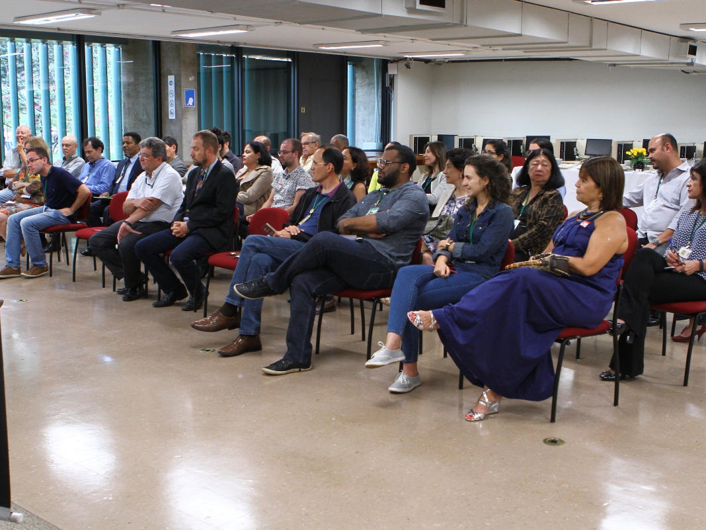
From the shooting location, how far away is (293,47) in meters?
13.9

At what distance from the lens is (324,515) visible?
2.67 m

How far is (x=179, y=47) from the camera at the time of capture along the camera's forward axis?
1253cm

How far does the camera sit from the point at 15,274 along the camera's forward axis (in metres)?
6.77

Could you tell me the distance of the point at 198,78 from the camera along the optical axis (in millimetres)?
13273

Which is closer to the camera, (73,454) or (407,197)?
(73,454)

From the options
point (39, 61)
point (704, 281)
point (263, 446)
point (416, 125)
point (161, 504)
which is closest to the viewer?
point (161, 504)

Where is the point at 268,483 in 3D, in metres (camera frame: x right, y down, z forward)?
(-0.33, 0.84, 2.91)

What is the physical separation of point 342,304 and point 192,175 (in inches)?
60.5

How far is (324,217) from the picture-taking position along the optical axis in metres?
4.91

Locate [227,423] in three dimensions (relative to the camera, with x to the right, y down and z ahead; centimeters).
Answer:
(-58, 73, 353)

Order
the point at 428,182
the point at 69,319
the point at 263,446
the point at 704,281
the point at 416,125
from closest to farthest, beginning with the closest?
the point at 263,446 < the point at 704,281 < the point at 69,319 < the point at 428,182 < the point at 416,125

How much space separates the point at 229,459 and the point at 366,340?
1.98 m

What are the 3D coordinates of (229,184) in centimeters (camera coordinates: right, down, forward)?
(-88, -57, 543)

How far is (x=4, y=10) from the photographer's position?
9.06 metres

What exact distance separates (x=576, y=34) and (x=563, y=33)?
0.37 m

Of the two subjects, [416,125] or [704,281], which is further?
[416,125]

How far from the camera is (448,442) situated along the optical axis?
3335mm

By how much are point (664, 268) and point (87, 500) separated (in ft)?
10.3

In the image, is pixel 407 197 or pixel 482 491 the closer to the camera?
pixel 482 491

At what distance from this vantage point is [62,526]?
2.59 metres

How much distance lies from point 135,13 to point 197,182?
4669mm

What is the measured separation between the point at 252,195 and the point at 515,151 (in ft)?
27.7
